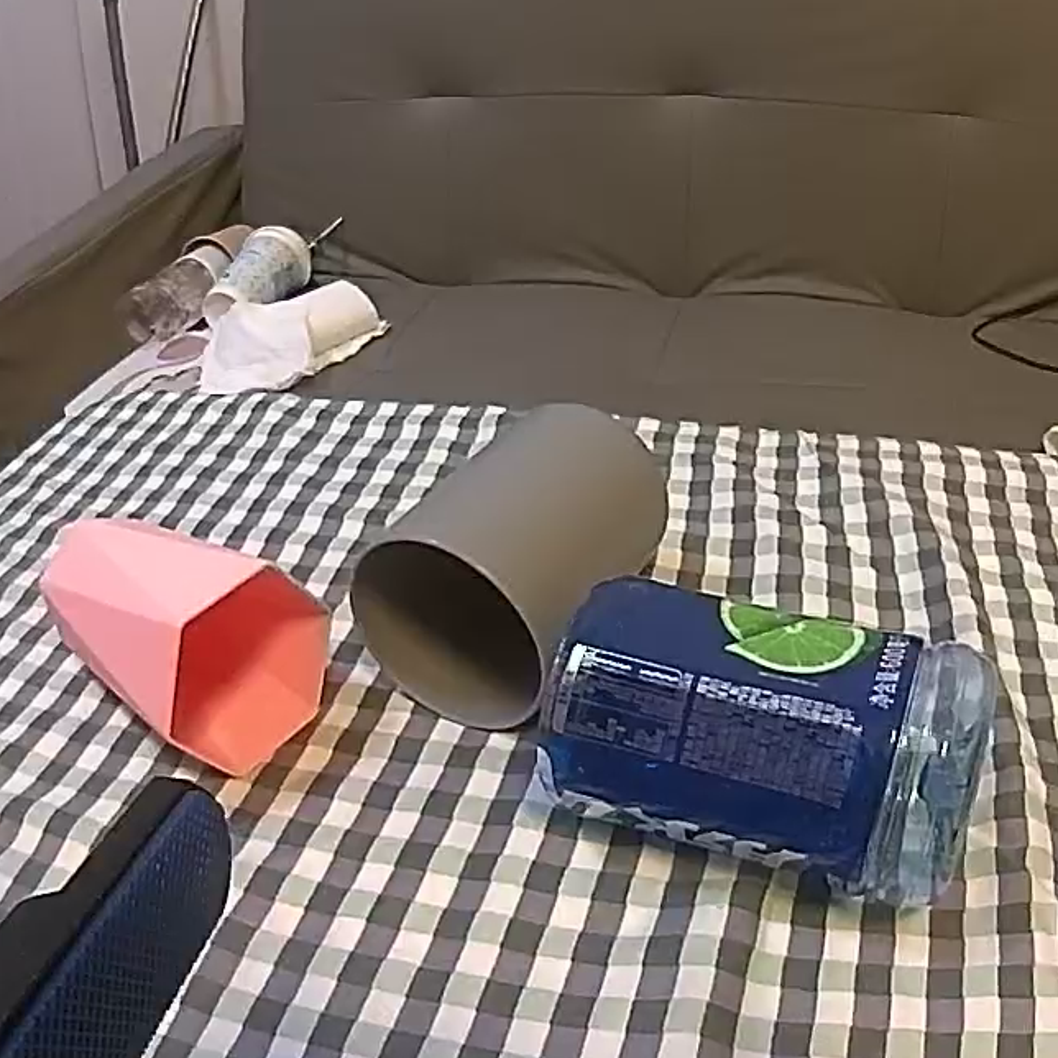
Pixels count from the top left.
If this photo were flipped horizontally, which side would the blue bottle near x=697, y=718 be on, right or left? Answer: Left
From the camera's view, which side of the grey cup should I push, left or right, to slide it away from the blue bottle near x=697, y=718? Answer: Right
